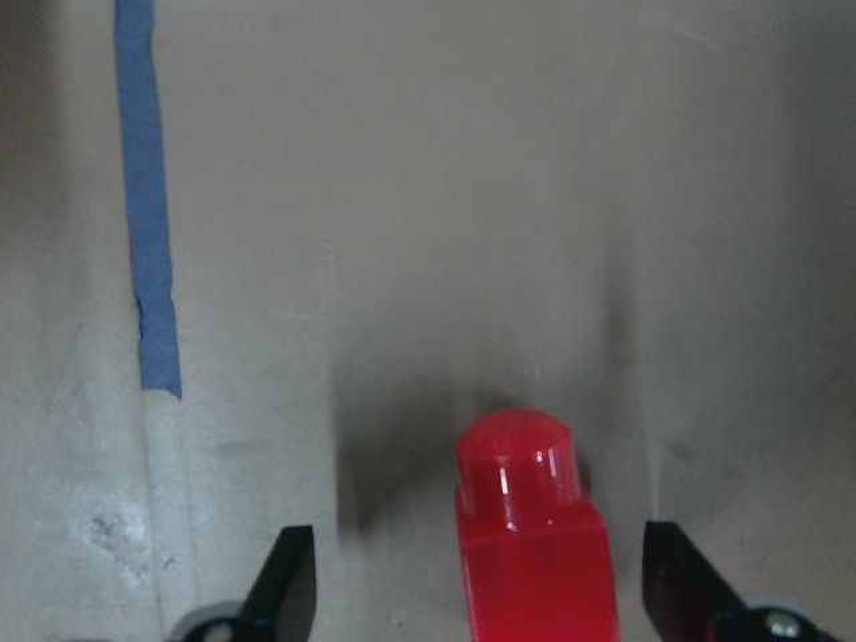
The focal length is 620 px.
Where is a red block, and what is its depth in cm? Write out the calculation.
Location: (539, 582)
Edges: (459, 536), (602, 521)
Apparent size = √((602 − 459)² + (536 − 521)²) = 144 px
Actual size ≈ 3.0 cm
Distance = focal length × actual size / apparent size = 620 × 3.0 / 144 = 12.9 cm
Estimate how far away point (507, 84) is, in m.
0.151
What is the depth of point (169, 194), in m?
0.154
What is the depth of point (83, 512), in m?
0.163
